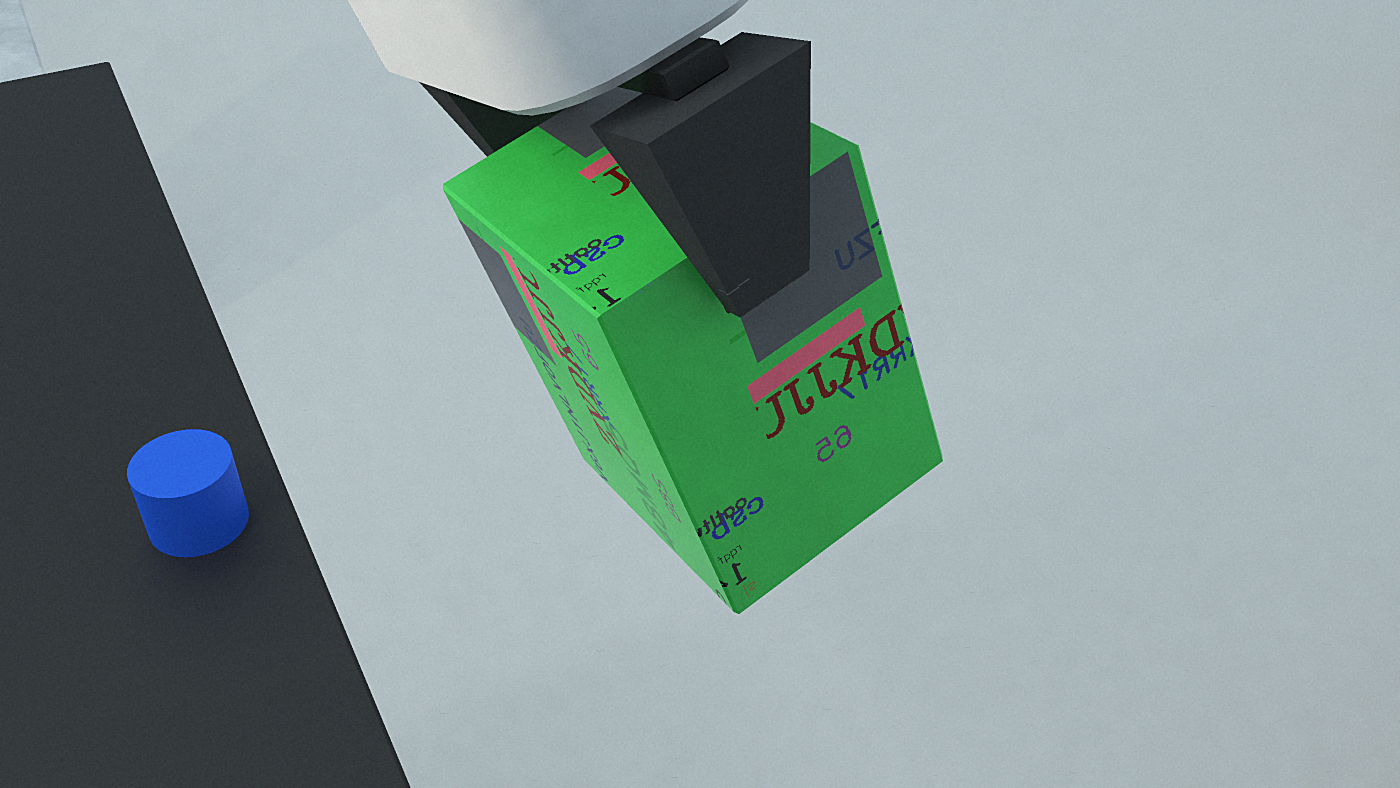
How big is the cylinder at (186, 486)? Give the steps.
True size ~ 6.2 cm
Edge pixels: (169, 433), (208, 552)
Size in the image = sqrt((208 - 169)**2 + (552 - 433)**2) = 125 px
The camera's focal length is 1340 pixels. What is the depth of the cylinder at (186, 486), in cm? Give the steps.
Depth = focal length * true size / size in the image = 1340 * 6.2 / 125 = 66.5 cm
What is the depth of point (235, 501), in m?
0.65
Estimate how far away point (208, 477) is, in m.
0.64
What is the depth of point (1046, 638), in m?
1.83
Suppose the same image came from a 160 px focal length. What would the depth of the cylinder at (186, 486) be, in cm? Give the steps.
Depth = focal length * true size / size in the image = 160 * 6.2 / 125 = 7.9 cm
